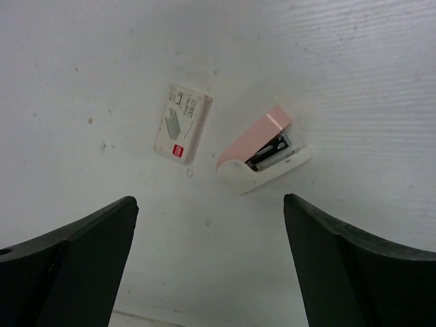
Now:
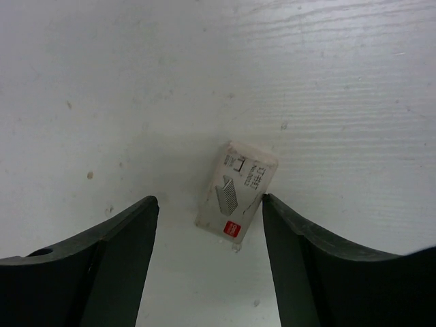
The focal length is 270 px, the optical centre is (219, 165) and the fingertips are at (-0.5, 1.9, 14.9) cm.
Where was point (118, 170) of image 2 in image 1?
[108, 115]
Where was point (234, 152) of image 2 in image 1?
[175, 90]
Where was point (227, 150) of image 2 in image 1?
[170, 89]
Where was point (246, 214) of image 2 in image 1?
[186, 137]
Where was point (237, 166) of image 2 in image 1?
[177, 100]
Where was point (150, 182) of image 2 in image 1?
[129, 122]
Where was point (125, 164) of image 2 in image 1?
[112, 110]
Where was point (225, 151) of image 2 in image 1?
[169, 90]
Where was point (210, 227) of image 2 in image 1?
[163, 151]
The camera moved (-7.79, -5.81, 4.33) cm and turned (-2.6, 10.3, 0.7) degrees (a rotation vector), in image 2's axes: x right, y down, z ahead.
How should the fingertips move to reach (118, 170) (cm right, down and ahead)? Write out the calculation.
Same point in image 1: (108, 115)
Lens distortion: small
Corrected for the turn = (108, 115) rotated by (2.6, -10.3, -0.7) degrees = (44, 98)
Shift in x = 44 - 118 = -74 px
Pixels from centre = 44 - 219 = -175 px
Depth = (focal length × move right - pixels from centre × move ahead) / shift = (270 × (-7.79) - (-175) × 4.33) / (-74) = (-2103.3 - (-757.75)) / (-74) = -1345.55 / (-74) = 18.2 cm
Right of the camera = (x - centre x) × depth / focal length = (118 - 219) × 18.2 / 270 = -6.8 cm
Down from the camera = (y - centre y) × depth / focal length = (170 - 165) × 18.2 / 270 = 0.3 cm
Offset = (right, down, depth) - fingertips = (-6.8, 0.3, 18.2) - (-0.5, 1.9, 14.9) = (-6.3, -1.6, 3.3) cm
Between the fingers? no
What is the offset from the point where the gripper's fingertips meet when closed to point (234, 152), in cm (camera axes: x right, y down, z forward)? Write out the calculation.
Same point in image 1: (175, 90)
Lens distortion: small
Corrected for the turn = (175, 90) rotated by (2.6, -10.3, -0.7) degrees = (121, 74)
Shift in x = 121 - 234 = -113 px
Pixels from centre = 121 - 219 = -98 px
Depth = (focal length × move right - pixels from centre × move ahead) / shift = (270 × (-7.79) - (-98) × 4.33) / (-113) = (-2103.3 - (-424.34)) / (-113) = -1678.96 / (-113) = 14.9 cm
Right of the camera = (x - centre x) × depth / focal length = (234 - 219) × 14.9 / 270 = 0.8 cm
Down from the camera = (y - centre y) × depth / focal length = (152 - 165) × 14.9 / 270 = -0.7 cm
Offset = (right, down, depth) - fingertips = (0.8, -0.7, 14.9) - (-0.5, 1.9, 14.9) = (1.3, -2.6, 0.0) cm
Between the fingers? no
